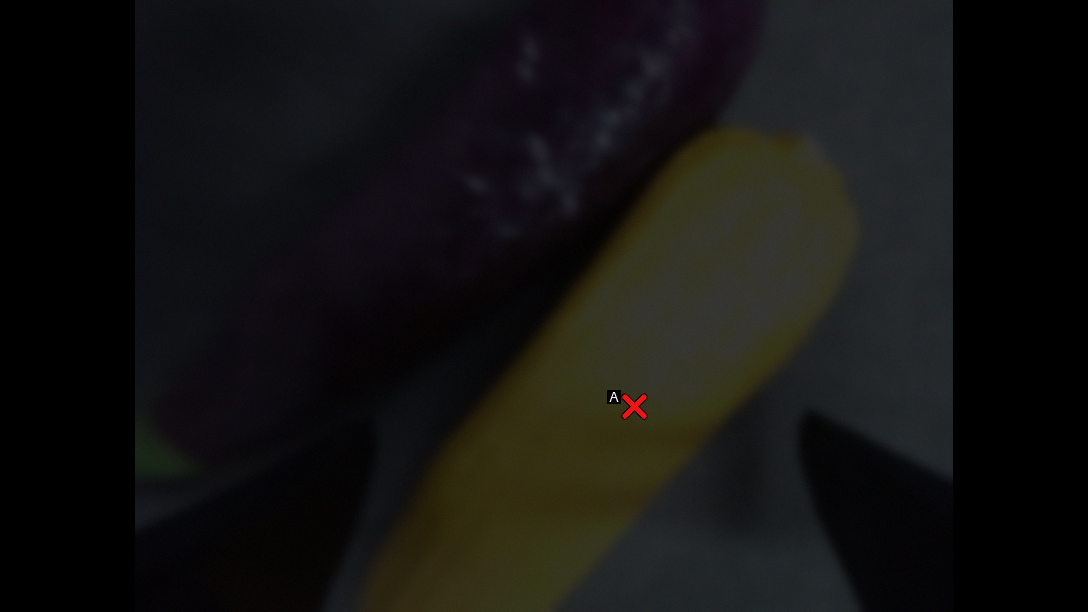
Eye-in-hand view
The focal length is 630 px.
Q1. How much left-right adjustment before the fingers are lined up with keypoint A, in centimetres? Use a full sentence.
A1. Centering the tool tip on keypoint A calls for a sideways translation of 0.8 centimeters to the right.

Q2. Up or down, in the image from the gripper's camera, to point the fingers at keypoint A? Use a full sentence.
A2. For pointing at keypoint A, the required shift in the wrist image is up.

